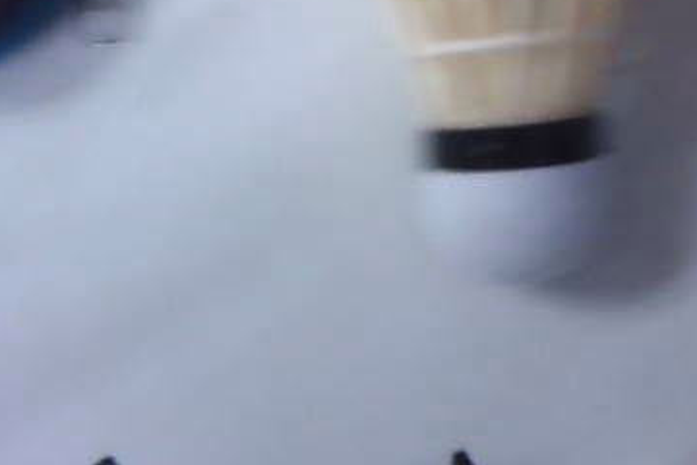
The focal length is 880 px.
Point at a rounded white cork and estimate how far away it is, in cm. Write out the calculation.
Pixel: (525, 223)
Edges: (429, 231), (601, 217)
Span in pixels = √((601 − 429)² + (231 − 217)²) = 173 px
Actual span ≈ 2.5 cm
Depth = focal length × actual span / span in pixels = 880 × 2.5 / 173 = 12.7 cm
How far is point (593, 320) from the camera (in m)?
0.142
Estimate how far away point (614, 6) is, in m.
0.123
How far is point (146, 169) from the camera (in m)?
0.148
